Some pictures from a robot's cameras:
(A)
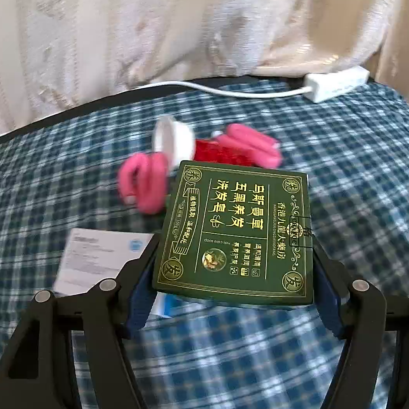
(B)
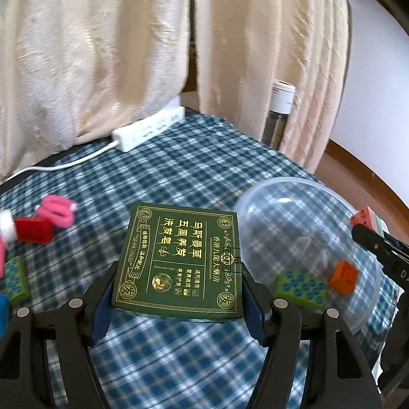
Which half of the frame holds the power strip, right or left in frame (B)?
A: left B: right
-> A
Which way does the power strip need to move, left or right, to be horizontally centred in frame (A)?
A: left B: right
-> A
